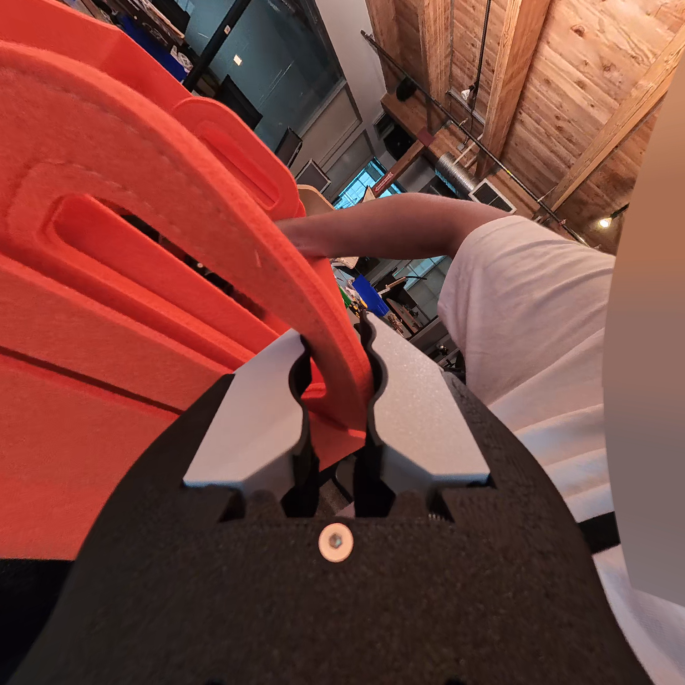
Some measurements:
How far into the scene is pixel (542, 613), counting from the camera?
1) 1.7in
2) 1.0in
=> 1
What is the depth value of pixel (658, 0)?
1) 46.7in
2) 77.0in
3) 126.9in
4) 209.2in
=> 2
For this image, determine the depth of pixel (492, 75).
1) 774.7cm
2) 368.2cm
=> 2
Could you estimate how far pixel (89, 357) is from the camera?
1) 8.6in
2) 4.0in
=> 2
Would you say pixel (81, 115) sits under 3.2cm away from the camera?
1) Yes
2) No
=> 2
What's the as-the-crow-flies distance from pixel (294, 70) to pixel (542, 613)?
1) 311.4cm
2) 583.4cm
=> 2
